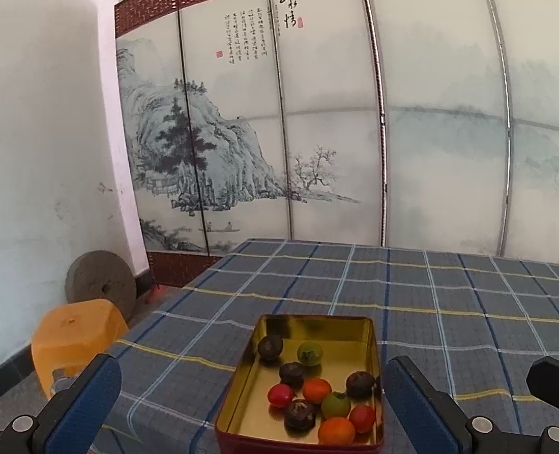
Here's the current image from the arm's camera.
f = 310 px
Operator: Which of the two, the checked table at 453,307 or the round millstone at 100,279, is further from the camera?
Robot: the round millstone
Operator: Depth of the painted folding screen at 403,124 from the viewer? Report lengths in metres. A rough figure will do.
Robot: 1.02 meters
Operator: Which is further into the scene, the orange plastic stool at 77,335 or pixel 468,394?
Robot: the orange plastic stool at 77,335
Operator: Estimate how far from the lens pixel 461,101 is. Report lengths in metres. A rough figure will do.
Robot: 0.92 meters
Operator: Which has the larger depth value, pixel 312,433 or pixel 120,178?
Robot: pixel 120,178
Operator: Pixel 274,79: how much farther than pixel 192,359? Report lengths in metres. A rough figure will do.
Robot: 0.88 meters
